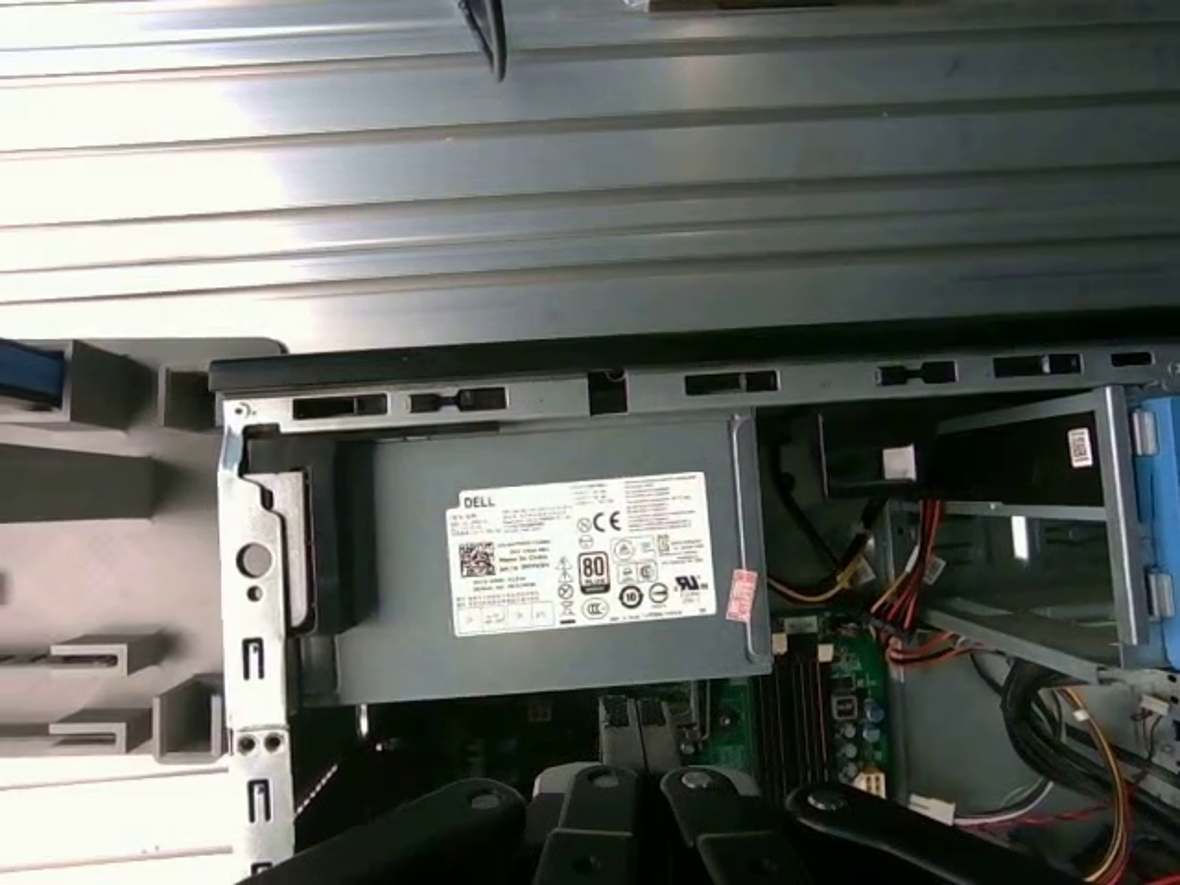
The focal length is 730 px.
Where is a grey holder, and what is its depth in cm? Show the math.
Location: (111, 461)
Endpoints: (78, 452), (78, 519)
Size in the image = 519 - 452 = 67 px
True size ≈ 2.8 cm
Distance = focal length · true size / size in the image = 730 · 2.8 / 67 = 30.5 cm
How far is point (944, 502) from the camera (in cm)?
32.0
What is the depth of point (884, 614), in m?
0.32
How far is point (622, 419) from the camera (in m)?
0.22
